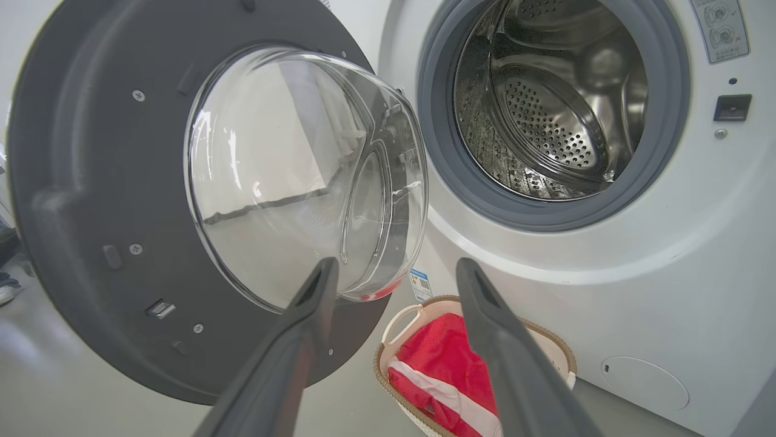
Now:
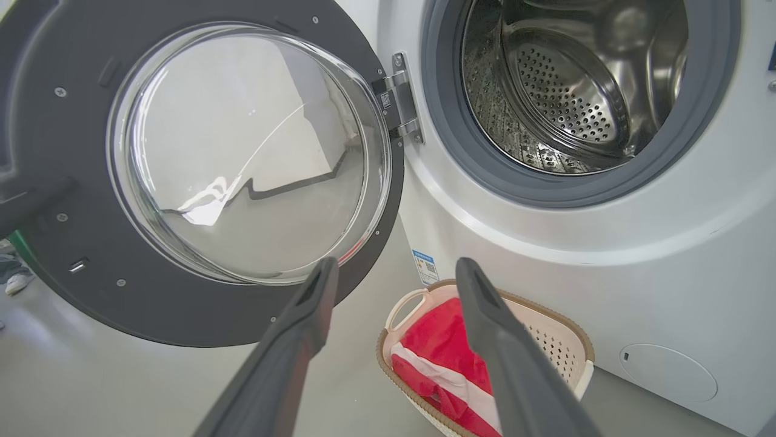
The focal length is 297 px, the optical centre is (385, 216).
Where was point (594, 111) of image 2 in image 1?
[575, 140]
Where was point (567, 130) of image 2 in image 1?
[551, 156]
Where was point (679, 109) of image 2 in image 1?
[645, 145]
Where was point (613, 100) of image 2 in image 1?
[592, 130]
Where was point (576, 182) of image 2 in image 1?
[558, 208]
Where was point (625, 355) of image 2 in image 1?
[606, 367]
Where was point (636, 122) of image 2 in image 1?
[614, 150]
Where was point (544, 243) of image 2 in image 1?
[530, 262]
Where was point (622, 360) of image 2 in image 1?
[603, 371]
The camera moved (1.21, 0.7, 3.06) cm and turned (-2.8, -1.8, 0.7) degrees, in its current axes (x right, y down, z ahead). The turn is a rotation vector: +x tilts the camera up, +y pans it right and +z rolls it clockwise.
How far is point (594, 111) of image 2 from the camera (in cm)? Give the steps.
Match in image 1: (575, 140)
Lens distortion: small
With the camera's turn undone = (575, 140) rotated by (2.8, 1.8, -0.7) degrees = (590, 120)
Disparity in y = 120 - 111 = 9 px, too small to triangulate
Estimated depth ≈ 56.5 cm
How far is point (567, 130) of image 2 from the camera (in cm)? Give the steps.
Match in image 1: (551, 156)
Lens distortion: small
With the camera's turn undone = (551, 156) rotated by (2.8, 1.8, -0.7) degrees = (565, 137)
Disparity in y = 137 - 130 = 7 px, too small to triangulate
Estimated depth ≈ 60.0 cm
